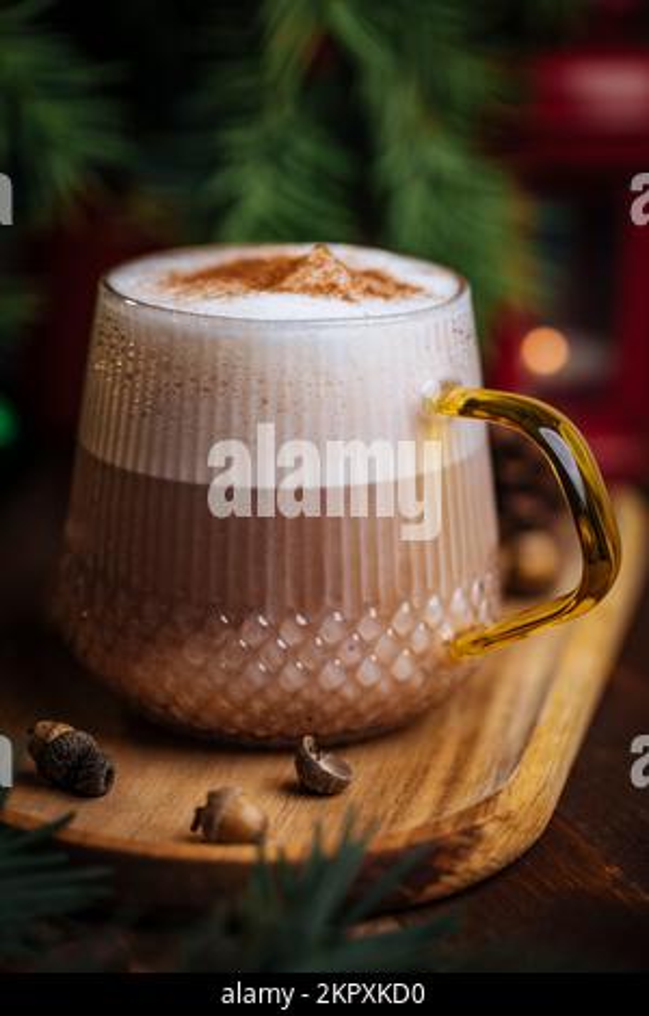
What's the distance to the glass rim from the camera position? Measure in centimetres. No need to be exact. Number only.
45
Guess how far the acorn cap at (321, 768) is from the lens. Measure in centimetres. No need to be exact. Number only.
46
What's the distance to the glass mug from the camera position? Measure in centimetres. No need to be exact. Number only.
47
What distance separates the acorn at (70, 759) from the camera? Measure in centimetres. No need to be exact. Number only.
46
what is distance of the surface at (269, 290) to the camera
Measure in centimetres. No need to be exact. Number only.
47
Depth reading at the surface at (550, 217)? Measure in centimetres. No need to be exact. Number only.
62
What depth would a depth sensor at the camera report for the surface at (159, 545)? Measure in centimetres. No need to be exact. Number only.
47
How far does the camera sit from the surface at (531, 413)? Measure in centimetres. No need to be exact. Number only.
46
